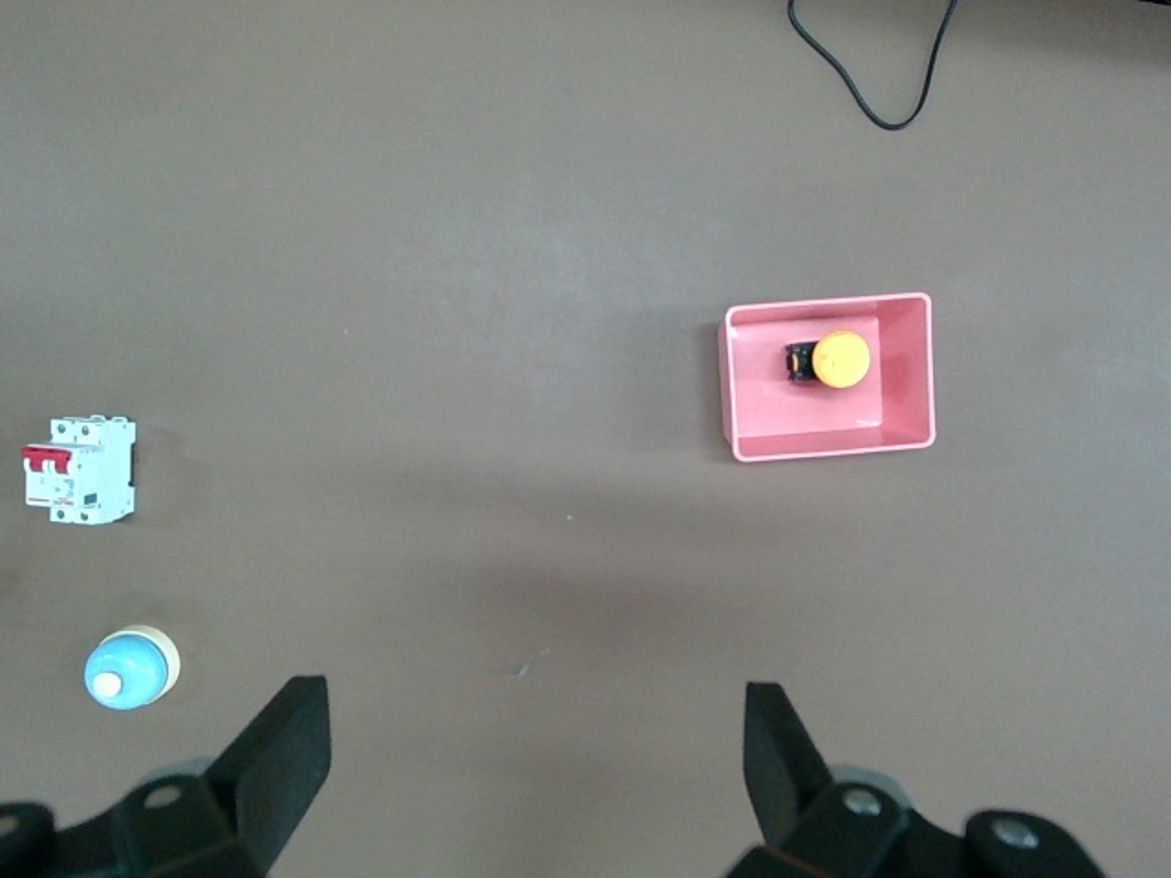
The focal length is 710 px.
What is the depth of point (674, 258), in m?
0.552
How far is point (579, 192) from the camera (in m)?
0.546
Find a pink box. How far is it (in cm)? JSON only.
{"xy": [778, 419], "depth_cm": 56.4}
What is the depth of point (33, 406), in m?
0.555
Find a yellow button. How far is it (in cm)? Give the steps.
Pixel: (844, 352)
Edge pixels: (813, 359), (870, 359)
Apparent size = 870 - 813 = 57 px
Physical size ~ 3.9 cm
Depth = focal length * physical size / apparent size = 710 * 3.9 / 57 = 48.6 cm
